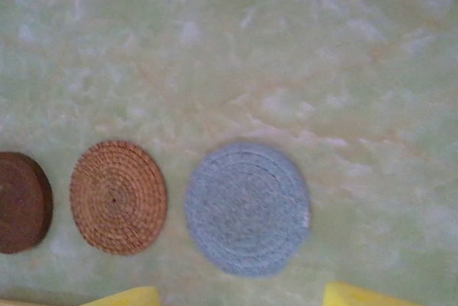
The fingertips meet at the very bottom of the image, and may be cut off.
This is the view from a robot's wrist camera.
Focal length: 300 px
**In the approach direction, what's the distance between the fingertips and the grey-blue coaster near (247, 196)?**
Estimated 0.141 m.

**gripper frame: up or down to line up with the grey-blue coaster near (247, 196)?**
Shift down.

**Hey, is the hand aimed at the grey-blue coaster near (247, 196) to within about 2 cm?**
no

